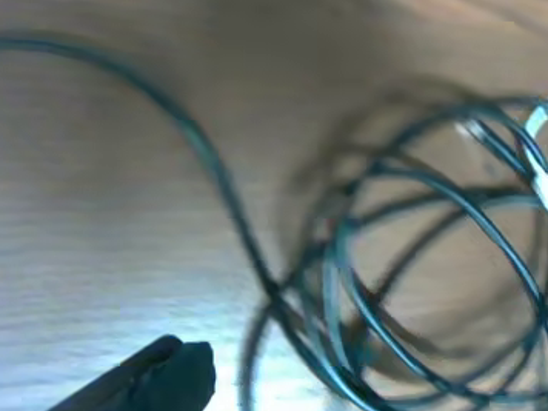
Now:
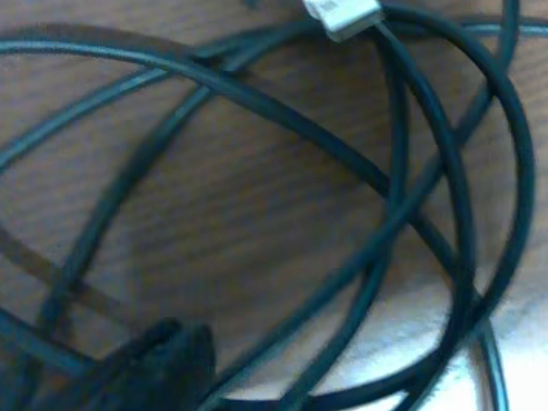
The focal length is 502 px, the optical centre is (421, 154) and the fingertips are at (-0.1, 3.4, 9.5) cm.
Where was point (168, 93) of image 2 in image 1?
[441, 208]
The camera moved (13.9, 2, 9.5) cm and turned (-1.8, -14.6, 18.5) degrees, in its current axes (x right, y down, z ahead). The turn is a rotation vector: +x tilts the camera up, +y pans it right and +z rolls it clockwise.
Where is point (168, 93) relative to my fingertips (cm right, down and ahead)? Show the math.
Same point in image 1: (441, 208)
Lens distortion: small
With the camera's turn undone = (441, 208) rotated by (1.8, 14.6, -18.5) degrees = (585, 164)
Disparity in x = 585 - 168 = 417 px
Pixels from centre = 585 - 421 = 164 px
Depth = (focal length * move right - pixels from centre * move ahead) / disparity = (502 * 13.9 - 164 * 9.5) / 417 = (6977.8 - 1558) / 417 = 5419.8 / 417 = 13.0 cm
Right of the camera = (x - centre x) * depth / focal length = (168 - 421) * 13.0 / 502 = -6.6 cm
Down from the camera = (y - centre y) * depth / focal length = (93 - 154) * 13.0 / 502 = -1.6 cm
From the fingertips = (right, down, depth) - fingertips = (-6.6, -1.6, 13.0) - (-0.1, 3.4, 9.5) = (-6.5, -5.0, 3.5) cm
Is that point where the fingertips would close? no
